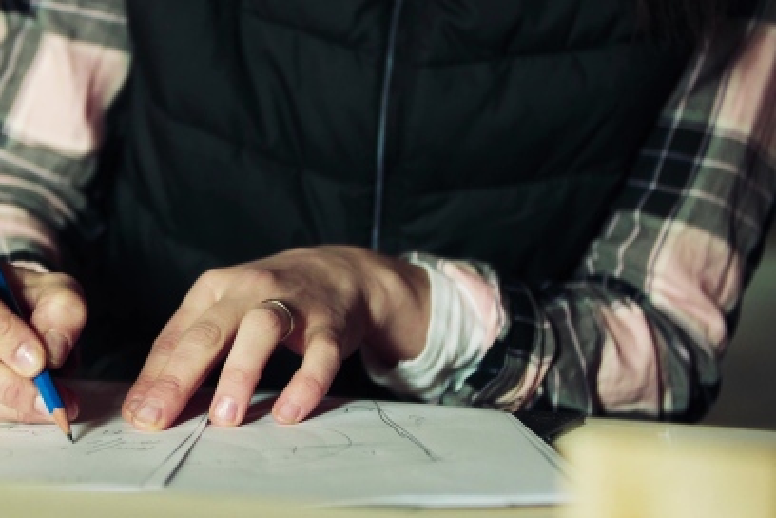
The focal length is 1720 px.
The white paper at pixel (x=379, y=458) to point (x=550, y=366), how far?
around 232 mm
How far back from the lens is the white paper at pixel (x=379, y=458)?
around 789 mm
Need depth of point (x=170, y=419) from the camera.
around 828 mm
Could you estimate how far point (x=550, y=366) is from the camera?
around 986 mm
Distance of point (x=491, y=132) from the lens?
around 1094 mm
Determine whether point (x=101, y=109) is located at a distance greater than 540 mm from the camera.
yes
